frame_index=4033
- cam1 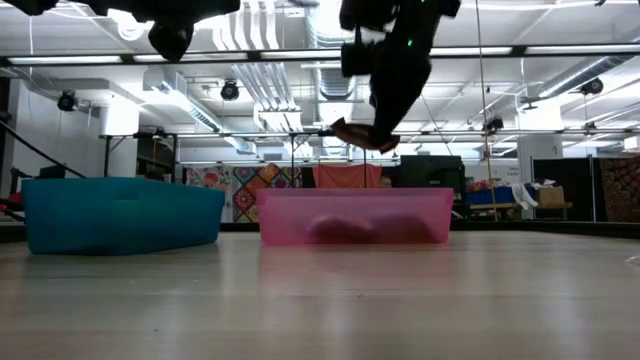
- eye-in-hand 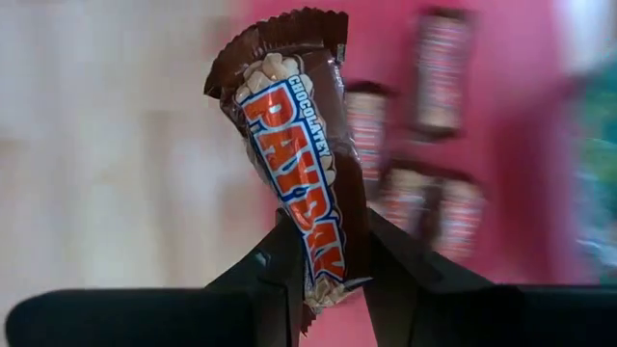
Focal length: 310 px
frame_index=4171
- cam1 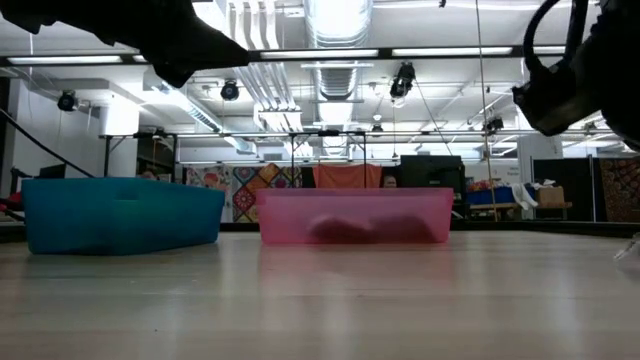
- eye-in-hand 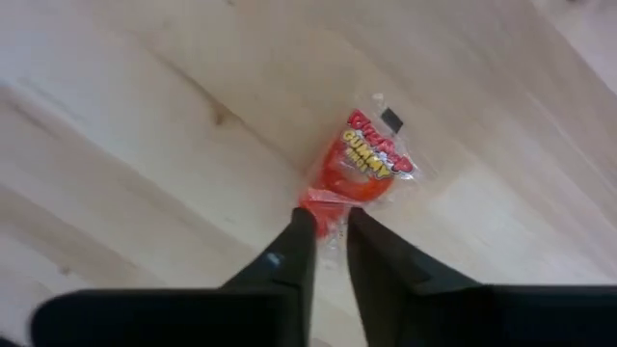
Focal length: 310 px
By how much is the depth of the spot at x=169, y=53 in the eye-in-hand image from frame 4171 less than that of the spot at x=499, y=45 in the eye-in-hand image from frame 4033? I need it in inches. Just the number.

5.3

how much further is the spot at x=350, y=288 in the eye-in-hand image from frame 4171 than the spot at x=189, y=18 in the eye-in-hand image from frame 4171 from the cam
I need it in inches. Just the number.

1.7

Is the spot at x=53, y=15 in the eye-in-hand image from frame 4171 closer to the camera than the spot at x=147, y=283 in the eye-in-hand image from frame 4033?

yes

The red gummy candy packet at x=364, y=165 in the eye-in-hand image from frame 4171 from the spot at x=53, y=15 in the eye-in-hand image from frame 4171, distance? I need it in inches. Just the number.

4.7

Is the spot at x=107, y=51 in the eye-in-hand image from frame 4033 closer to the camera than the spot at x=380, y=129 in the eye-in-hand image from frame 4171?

no

